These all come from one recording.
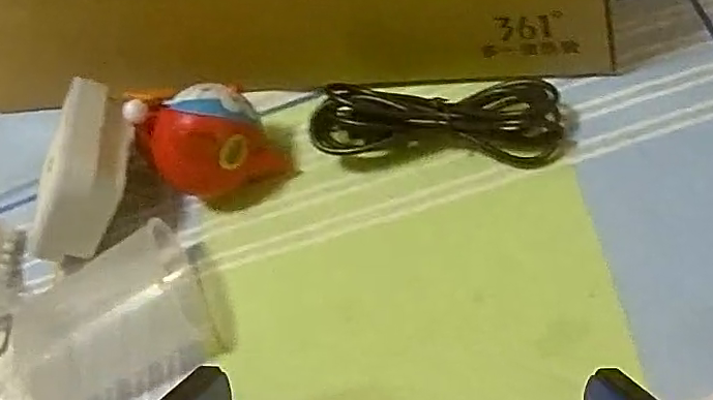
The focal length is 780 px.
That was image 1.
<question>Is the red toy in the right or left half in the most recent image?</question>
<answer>Left.</answer>
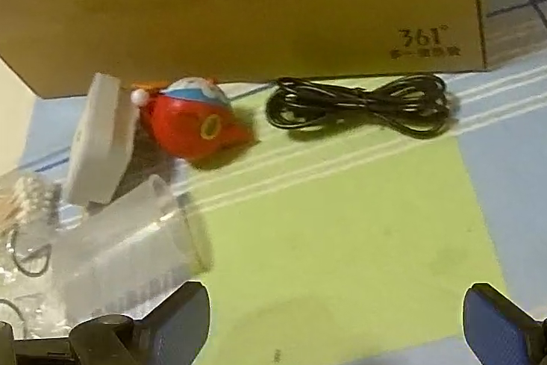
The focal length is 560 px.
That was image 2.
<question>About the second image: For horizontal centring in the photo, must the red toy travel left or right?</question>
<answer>Right.</answer>
